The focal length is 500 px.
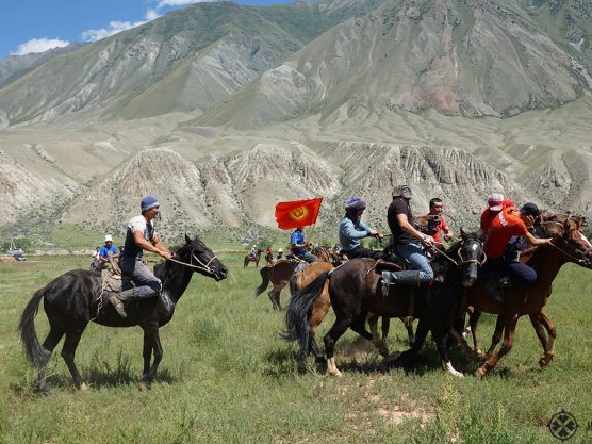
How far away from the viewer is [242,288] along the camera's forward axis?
73.3 feet

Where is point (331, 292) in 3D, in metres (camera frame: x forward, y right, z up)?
(9.69, 0.69, -1.36)

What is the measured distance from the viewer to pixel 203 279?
2666 centimetres

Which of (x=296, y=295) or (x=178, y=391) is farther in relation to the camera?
(x=296, y=295)

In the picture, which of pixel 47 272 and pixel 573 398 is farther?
pixel 47 272

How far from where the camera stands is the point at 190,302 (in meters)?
17.9

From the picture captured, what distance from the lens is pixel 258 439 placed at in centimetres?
650

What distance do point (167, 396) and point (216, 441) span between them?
8.14 ft

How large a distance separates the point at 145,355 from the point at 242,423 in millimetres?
3183

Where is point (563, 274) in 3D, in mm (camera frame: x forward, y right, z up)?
(21288, 11503, -2245)

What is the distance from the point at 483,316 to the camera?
13.4m

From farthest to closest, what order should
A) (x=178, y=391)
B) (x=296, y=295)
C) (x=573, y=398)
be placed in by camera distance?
1. (x=296, y=295)
2. (x=178, y=391)
3. (x=573, y=398)

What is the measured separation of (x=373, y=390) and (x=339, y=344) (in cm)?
320

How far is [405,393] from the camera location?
8.03 m

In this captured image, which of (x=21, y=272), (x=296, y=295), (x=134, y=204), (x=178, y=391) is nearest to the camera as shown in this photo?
(x=178, y=391)

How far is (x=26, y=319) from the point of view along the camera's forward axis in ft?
30.5

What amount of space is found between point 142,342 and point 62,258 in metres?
42.9

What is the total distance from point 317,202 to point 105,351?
21.1 feet

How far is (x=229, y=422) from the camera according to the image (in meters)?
6.98

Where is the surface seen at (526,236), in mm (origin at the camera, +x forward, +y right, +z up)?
(8469, 3930, -256)

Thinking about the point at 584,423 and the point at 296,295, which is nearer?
the point at 584,423

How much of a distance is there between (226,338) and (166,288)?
2.68 m

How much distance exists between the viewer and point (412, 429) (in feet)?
21.3
